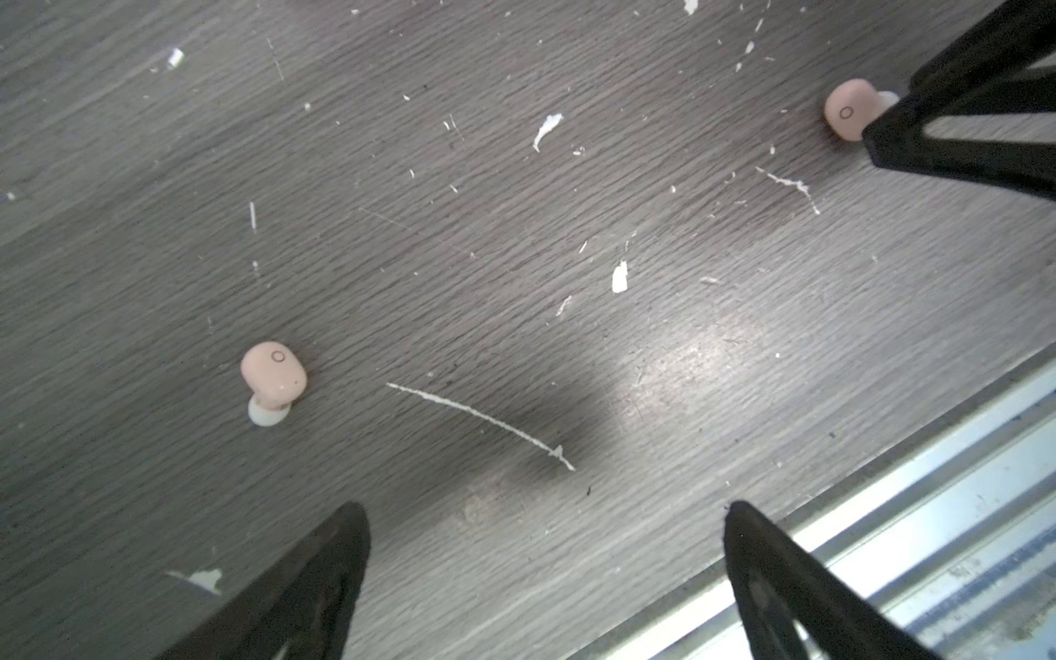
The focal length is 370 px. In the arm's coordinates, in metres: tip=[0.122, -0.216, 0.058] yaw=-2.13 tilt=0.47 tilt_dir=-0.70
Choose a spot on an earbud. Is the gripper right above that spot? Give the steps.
Earbud: at (273, 372)
Where the gripper would land: (528, 452)
Offset right in the picture ≈ -0.088 m
Offset up in the picture ≈ 0.033 m
Picture right, in the arm's axes = (cos(yaw), sin(yaw)) = (cos(-2.13), sin(-2.13)) = (-0.531, -0.848)
Picture up, in the arm's axes = (-sin(yaw), cos(yaw)) = (0.848, -0.531)
Move = offset right × picture right + offset up × picture up = -0.088 × (-0.531, -0.848) + 0.033 × (0.848, -0.531) = (0.075, 0.057) m
Target = tip + move = (0.122, -0.216) + (0.075, 0.057) = (0.197, -0.159) m
Distance to move = √(0.075² + 0.057²) = 0.094 m
Lined up (within 0.02 m)? 0.094 ≥ 0.02, so no
